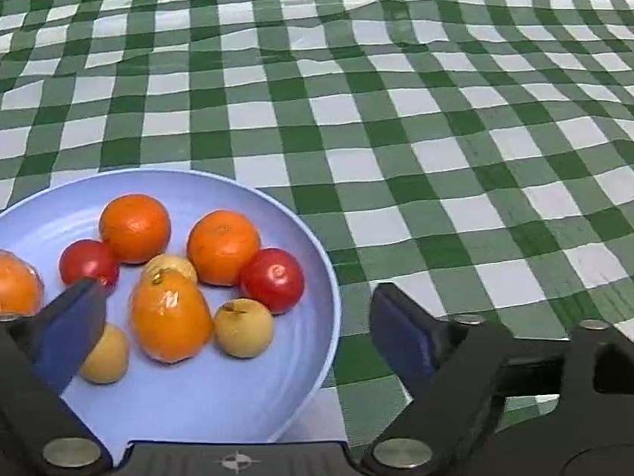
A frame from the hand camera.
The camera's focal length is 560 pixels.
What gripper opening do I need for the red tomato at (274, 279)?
about 0.029 m
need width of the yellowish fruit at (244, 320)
about 0.026 m
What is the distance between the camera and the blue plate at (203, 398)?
about 0.227 m
